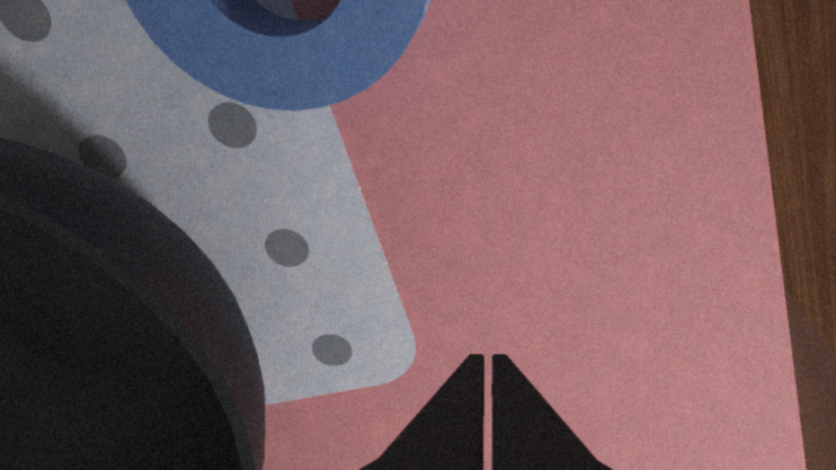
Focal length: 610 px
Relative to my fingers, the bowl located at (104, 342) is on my left.
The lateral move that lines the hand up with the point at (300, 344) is 57 millimetres left.
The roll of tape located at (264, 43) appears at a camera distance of 127 millimetres.
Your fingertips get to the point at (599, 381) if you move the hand 35 millimetres right, 78 millimetres down and 86 millimetres forward.
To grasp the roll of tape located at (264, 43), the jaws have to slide left.
